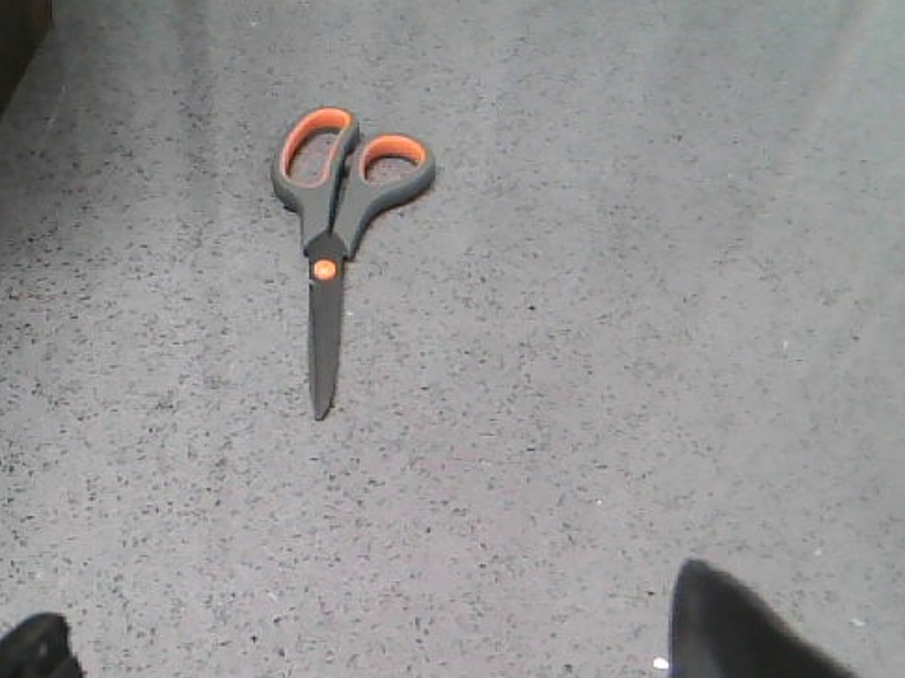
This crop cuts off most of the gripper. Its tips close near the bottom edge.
How far is the fingertip position from the scissors? In cm, please. Round it.
around 35 centimeters
